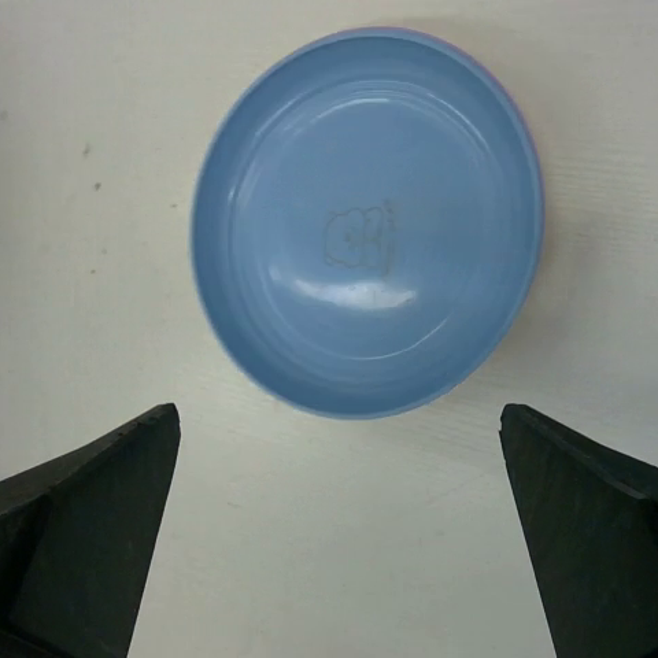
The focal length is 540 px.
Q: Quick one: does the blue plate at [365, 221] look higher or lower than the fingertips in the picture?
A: higher
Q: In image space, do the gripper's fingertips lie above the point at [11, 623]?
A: yes
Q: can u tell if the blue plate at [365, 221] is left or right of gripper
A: right
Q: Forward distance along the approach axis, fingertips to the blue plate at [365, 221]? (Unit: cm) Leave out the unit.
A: 17.0
